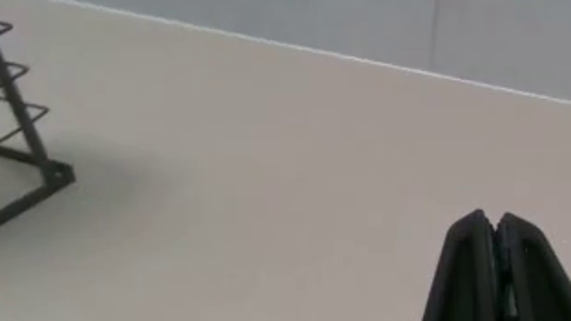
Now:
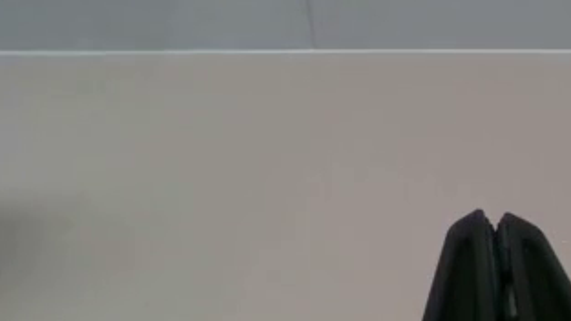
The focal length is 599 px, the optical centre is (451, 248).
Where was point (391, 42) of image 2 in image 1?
[502, 80]
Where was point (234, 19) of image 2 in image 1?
[362, 28]
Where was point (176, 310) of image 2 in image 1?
[257, 289]
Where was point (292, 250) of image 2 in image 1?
[375, 258]
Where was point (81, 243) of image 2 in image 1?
[185, 206]
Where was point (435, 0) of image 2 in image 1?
[554, 50]
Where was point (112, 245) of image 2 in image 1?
[212, 214]
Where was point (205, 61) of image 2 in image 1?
[327, 62]
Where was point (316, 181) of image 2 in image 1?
[409, 197]
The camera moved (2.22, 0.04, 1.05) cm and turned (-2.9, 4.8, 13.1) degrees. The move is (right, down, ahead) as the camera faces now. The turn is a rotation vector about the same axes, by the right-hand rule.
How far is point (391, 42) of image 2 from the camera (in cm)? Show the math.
In image 1: (502, 80)
Lens distortion: small
Corrected for the turn = (502, 80) rotated by (2.9, -4.8, -13.1) degrees = (409, 46)
Parallax in x = 409 − 391 = 18 px
Pixels from centre = 409 − 451 = -42 px
Depth = (focal length × move right − pixels from centre × move ahead) / parallax = (599 × 2.22 − (-42) × 1.05) / 18 = (1329.78 − (-44.1)) / 18 = 1373.88 / 18 = 76.3 cm
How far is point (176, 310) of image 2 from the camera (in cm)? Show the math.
In image 1: (257, 289)
Lens distortion: small
Corrected for the turn = (257, 289) rotated by (2.9, -4.8, -13.1) degrees = (213, 309)
Parallax in x = 213 − 176 = 37 px
Pixels from centre = 213 − 451 = -238 px
Depth = (focal length × move right − pixels from centre × move ahead) / parallax = (599 × 2.22 − (-238) × 1.05) / 37 = (1329.78 − (-249.9)) / 37 = 1579.68 / 37 = 42.7 cm
